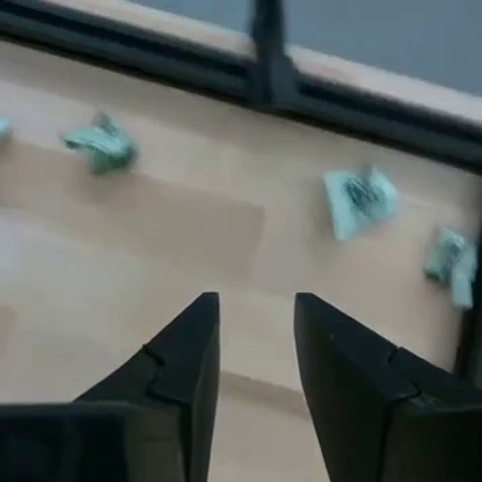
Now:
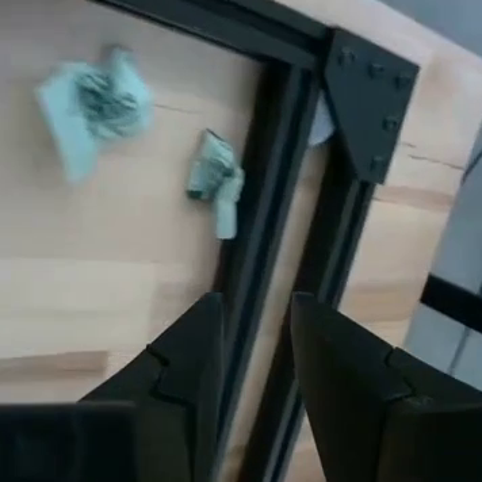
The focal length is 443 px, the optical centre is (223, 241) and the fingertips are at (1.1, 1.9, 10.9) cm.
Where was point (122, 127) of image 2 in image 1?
[374, 213]
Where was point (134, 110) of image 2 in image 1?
[383, 203]
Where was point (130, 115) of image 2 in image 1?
[380, 206]
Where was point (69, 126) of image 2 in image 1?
[340, 202]
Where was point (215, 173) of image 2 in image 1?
[450, 256]
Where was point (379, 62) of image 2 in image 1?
out of view
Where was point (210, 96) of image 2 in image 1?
[443, 199]
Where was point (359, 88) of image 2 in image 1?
out of view
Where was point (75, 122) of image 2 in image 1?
[343, 201]
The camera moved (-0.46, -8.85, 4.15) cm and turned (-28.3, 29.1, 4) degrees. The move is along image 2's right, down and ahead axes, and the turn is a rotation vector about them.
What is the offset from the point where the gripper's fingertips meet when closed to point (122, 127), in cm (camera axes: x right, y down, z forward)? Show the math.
Match in image 1: (374, 213)
Lens distortion: small
Without the rotation = (374, 213) rotated by (28.3, -29.1, -4) degrees = (132, -37)
Shift in y = -37 - 127 = -164 px
Pixels from centre = -37 - 241 = -278 px
Depth = (focal length × move down - pixels from centre × move ahead) / shift = (443 × (-8.85) - (-278) × 4.15) / (-164) = (-3920.55 - (-1153.7)) / (-164) = -2766.85 / (-164) = 16.9 cm
Right of the camera = (x - centre x) × depth / focal length = (122 - 223) × 16.9 / 443 = -3.9 cm
Down from the camera = (y - centre y) × depth / focal length = (127 - 241) × 16.9 / 443 = -4.3 cm
Offset = (right, down, depth) - fingertips = (-3.9, -4.3, 16.9) - (1.1, 1.9, 10.9) = (-5.0, -6.2, 6.0) cm
Would closing now pinch that exact spot? no
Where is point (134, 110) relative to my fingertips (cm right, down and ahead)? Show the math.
Match in image 1: (383, 203)
Lens distortion: small
Without the rotation = (383, 203) rotated by (28.3, -29.1, -4) degrees = (142, -50)
Shift in y = -50 - 110 = -160 px
Pixels from centre = -50 - 241 = -291 px
Depth = (focal length × move down - pixels from centre × move ahead) / shift = (443 × (-8.85) - (-291) × 4.15) / (-160) = (-3920.55 - (-1207.65)) / (-160) = -2712.9 / (-160) = 17.0 cm
Right of the camera = (x - centre x) × depth / focal length = (134 - 223) × 17.0 / 443 = -3.4 cm
Down from the camera = (y - centre y) × depth / focal length = (110 - 241) × 17.0 / 443 = -5.0 cm
Offset = (right, down, depth) - fingertips = (-3.4, -5.0, 17.0) - (1.1, 1.9, 10.9) = (-4.5, -6.9, 6.1) cm
Would closing now pinch that exact spot? no
